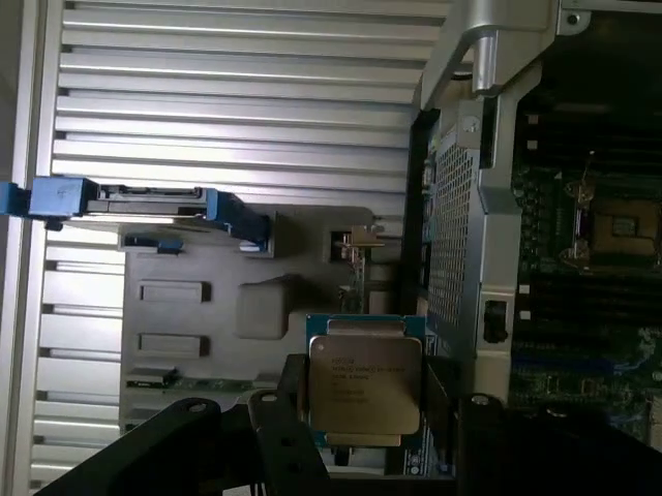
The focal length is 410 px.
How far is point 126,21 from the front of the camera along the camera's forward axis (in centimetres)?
37.0

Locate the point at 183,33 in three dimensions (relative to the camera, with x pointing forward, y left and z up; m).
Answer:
(0.368, 0.134, 0.201)

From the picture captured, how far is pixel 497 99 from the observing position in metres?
0.206

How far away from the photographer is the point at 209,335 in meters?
0.354

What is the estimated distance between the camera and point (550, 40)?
0.631ft

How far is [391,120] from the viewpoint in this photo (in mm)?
361

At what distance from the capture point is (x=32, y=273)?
368mm

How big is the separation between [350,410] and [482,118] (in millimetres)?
155

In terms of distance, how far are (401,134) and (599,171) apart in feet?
0.547

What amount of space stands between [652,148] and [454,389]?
1.108ft

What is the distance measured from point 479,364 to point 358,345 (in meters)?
0.074

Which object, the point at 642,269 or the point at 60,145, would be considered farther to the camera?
the point at 60,145

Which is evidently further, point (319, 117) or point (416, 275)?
point (319, 117)

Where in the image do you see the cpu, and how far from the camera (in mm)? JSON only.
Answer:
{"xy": [364, 385], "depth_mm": 145}

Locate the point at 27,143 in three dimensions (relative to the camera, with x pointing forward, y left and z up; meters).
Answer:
(0.369, 0.277, 0.101)

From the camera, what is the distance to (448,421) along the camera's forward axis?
4.40 inches

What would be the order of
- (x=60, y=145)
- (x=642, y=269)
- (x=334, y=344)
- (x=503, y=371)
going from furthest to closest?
(x=60, y=145) > (x=642, y=269) > (x=503, y=371) > (x=334, y=344)

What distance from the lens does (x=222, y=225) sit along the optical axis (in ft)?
0.705
